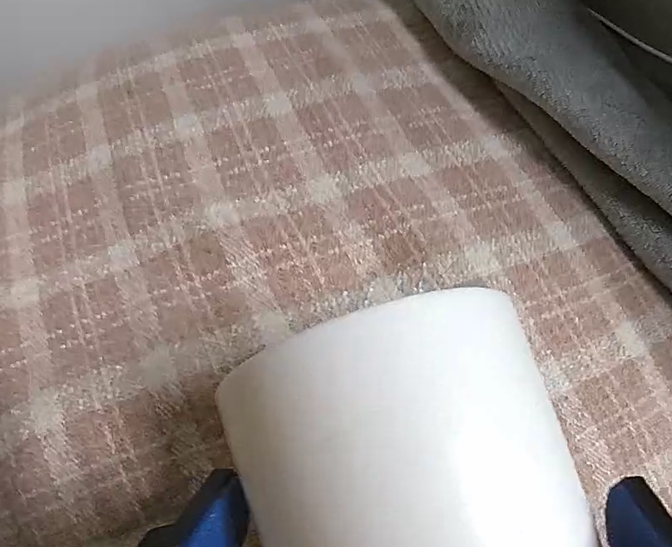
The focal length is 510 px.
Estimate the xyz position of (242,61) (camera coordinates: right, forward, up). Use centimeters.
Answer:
(-4.6, 22.1, 9.8)

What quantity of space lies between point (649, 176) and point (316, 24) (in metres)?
0.17

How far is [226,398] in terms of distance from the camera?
0.10 metres

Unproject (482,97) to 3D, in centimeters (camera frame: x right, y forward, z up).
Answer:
(6.4, 21.9, 8.2)

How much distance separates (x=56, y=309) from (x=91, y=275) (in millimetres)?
17

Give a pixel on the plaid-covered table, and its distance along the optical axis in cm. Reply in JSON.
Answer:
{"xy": [88, 216], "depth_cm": 17.7}

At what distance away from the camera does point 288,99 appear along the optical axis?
209 millimetres

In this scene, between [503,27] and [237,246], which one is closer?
[237,246]

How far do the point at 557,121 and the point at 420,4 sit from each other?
100 mm

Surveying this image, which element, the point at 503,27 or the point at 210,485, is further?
the point at 503,27

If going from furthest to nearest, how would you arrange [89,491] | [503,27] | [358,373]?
[503,27] → [89,491] → [358,373]

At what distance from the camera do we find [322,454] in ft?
0.27

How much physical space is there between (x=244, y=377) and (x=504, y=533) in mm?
54

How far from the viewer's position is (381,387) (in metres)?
0.08

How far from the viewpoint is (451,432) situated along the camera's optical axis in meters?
0.08

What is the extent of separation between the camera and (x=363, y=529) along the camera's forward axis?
0.08m

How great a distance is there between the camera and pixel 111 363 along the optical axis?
0.15 m

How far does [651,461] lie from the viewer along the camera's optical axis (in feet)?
0.48
